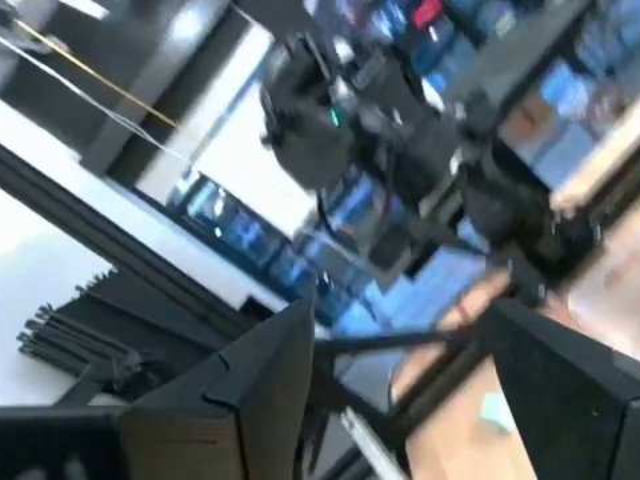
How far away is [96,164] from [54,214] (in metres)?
2.412

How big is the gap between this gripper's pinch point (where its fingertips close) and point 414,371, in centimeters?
69.8

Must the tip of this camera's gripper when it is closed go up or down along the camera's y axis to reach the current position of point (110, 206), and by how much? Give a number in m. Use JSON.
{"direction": "up", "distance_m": 0.222}

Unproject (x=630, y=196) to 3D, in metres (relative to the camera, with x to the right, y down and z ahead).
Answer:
(0.425, -0.060, 0.550)

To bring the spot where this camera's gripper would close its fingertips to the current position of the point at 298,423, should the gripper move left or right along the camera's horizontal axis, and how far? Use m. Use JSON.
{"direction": "left", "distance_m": 0.027}

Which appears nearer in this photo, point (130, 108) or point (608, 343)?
point (608, 343)

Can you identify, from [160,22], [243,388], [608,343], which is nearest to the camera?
[243,388]

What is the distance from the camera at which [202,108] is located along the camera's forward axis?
2.643 metres

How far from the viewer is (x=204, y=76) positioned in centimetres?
260.2

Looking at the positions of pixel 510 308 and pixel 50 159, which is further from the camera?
pixel 50 159

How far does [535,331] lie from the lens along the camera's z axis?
0.266ft

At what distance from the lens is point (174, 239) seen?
9.119 ft

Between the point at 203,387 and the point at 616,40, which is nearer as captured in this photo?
the point at 203,387

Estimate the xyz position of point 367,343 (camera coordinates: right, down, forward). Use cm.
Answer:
(6.9, 14.7, 61.4)

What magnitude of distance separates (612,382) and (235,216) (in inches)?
110.26

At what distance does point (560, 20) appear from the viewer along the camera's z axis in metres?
0.915

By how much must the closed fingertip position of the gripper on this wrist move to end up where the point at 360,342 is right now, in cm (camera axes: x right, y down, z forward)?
(3.7, 12.7, 50.8)

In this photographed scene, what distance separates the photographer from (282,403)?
78 millimetres

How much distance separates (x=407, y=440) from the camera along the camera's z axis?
654 mm

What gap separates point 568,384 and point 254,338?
56 millimetres

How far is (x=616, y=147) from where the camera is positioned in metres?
0.667

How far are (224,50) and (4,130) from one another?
4.341 ft

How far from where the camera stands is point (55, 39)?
2.542 metres

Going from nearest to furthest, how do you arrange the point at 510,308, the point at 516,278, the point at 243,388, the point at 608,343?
the point at 243,388 → the point at 510,308 → the point at 608,343 → the point at 516,278

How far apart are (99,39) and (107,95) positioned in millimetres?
298

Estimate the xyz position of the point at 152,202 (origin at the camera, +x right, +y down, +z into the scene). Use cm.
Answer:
(-101.1, -23.1, 276.0)
